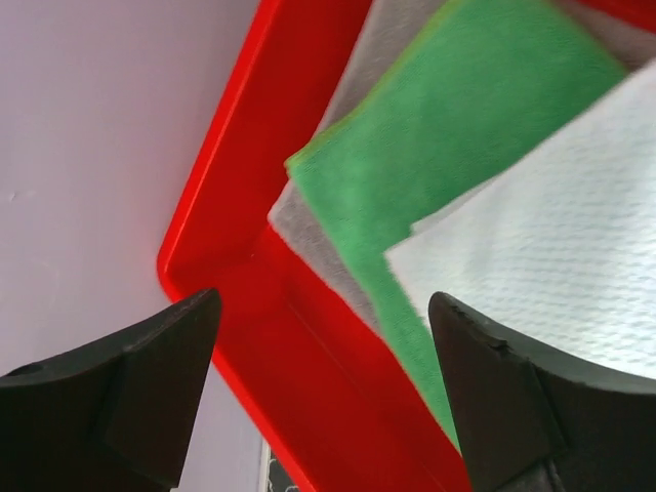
Is the gap between the fingertips and the white towel @ 547,251 smaller than 5.7 in?
A. Yes
B. No
-> A. Yes
fingertips to the red tray @ 322,386 under 3.4 in?
A. No
B. Yes
-> A. No
